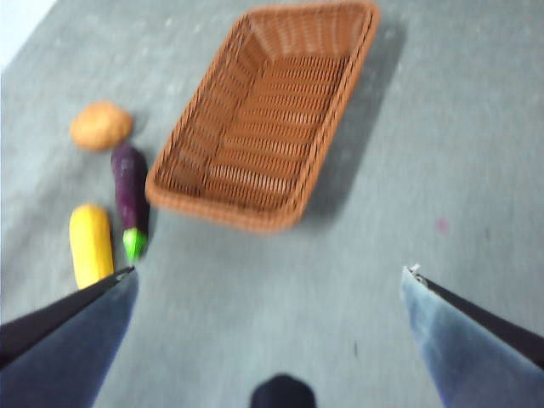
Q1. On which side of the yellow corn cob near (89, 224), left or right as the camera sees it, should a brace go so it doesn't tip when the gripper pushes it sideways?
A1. left

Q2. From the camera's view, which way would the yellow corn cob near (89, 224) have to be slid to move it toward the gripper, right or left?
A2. right

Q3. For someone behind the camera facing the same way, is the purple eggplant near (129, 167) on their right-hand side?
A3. no

